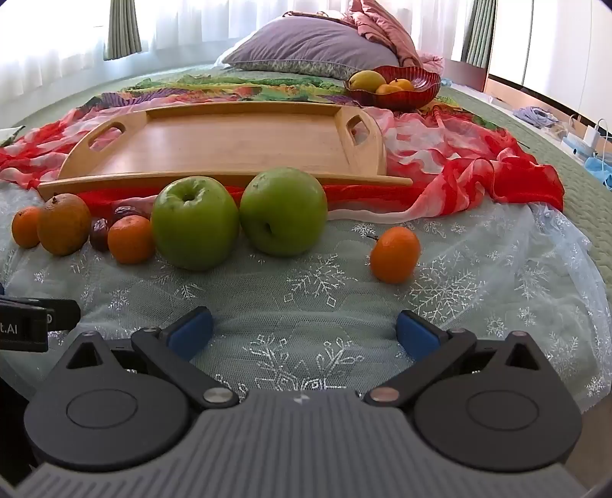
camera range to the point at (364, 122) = 30 centimetres
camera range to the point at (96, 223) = 18 centimetres
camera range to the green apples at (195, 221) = 15 centimetres
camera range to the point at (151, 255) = 17 centimetres
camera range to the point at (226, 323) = 14 centimetres
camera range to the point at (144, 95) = 56 centimetres
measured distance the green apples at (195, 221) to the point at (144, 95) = 64 centimetres
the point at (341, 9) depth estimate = 120 centimetres
